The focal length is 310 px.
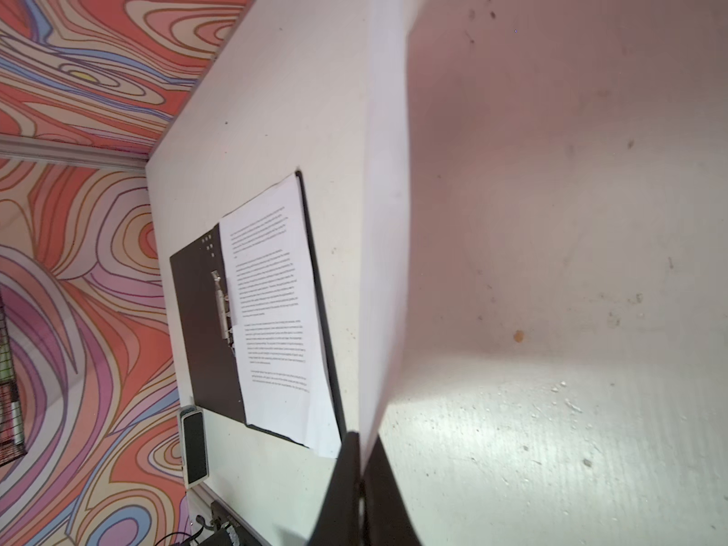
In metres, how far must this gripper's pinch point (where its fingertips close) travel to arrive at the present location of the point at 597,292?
0.16

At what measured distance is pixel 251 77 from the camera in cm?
38.8

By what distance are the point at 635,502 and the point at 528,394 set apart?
0.224 feet

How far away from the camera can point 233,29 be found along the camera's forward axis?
0.42m

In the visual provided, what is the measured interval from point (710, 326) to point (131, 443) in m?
0.97

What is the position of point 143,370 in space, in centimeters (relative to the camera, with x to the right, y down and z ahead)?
(-54.3, 22.4, 74.2)

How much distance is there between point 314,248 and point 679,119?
283mm

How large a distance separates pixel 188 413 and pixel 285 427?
33.1 centimetres

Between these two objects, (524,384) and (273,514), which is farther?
(273,514)

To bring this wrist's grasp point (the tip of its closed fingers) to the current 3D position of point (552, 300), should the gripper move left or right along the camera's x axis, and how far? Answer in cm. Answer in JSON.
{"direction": "right", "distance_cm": 11.8}

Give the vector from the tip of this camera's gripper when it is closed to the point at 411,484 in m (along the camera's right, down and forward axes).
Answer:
(0.046, 0.128, 0.183)

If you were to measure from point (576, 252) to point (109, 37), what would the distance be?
2.067ft

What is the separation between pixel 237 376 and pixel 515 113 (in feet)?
1.64

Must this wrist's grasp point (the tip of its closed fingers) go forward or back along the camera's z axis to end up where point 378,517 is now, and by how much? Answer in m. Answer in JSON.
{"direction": "back", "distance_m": 0.033}

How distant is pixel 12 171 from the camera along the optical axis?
0.62 m

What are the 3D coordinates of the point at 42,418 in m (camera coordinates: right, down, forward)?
(-0.658, 0.280, 0.612)

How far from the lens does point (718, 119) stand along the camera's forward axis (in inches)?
5.49

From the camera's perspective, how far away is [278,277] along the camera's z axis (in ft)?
1.27

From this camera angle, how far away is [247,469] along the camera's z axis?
0.51m

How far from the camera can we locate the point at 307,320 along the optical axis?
354mm

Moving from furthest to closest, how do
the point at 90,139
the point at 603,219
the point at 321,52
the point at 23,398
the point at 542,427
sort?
the point at 90,139
the point at 23,398
the point at 321,52
the point at 542,427
the point at 603,219

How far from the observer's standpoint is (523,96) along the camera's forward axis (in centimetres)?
18.9

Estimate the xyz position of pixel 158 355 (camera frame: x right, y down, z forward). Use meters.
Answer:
(-0.523, 0.196, 0.769)

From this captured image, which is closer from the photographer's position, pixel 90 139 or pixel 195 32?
pixel 195 32

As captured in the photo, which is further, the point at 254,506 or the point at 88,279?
the point at 88,279

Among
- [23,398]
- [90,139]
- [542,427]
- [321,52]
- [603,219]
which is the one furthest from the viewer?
[90,139]

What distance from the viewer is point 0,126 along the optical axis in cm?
57.5
